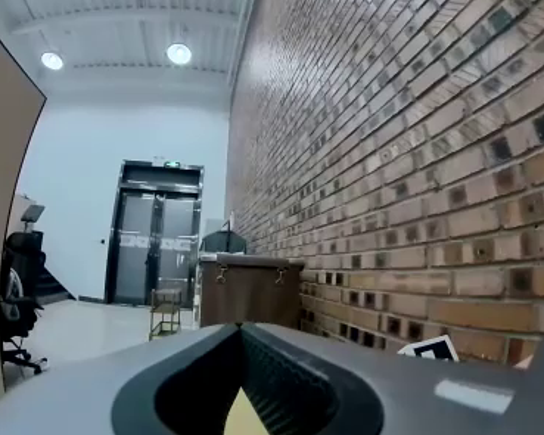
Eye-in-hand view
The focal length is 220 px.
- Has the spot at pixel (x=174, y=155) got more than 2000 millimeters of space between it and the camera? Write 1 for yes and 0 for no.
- 1
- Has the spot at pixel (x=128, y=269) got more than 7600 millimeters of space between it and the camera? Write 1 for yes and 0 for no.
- 0
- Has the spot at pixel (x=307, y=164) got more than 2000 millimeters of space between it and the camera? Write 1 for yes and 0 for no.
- 0
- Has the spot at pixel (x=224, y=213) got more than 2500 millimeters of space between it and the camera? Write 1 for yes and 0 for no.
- 1
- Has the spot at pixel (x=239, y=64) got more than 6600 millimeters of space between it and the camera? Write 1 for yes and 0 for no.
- 0
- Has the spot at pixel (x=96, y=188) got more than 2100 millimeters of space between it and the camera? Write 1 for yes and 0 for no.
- 1
